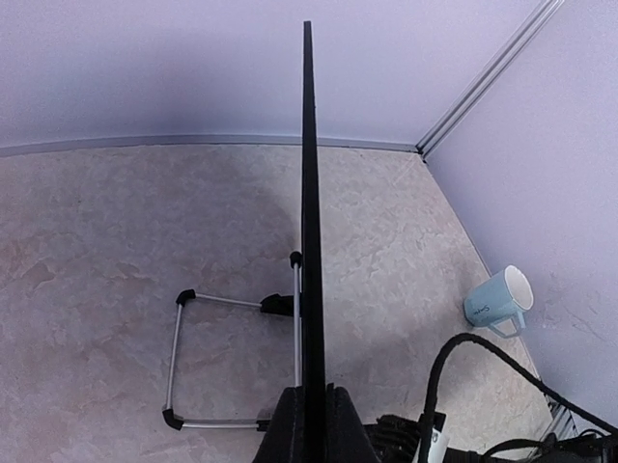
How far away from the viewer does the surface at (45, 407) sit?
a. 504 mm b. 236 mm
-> b
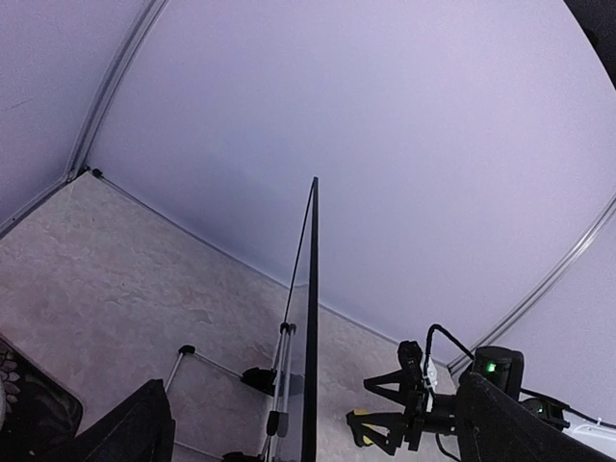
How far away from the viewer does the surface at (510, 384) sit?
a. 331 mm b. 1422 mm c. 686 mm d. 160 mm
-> a
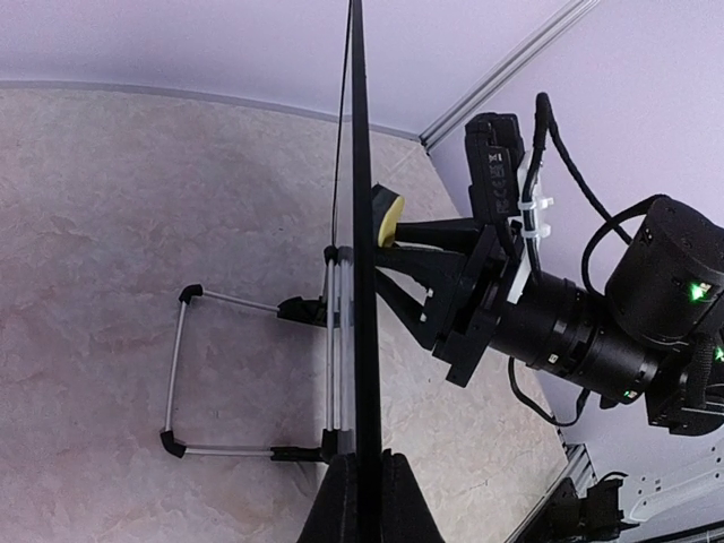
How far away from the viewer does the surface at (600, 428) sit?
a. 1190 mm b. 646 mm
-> b
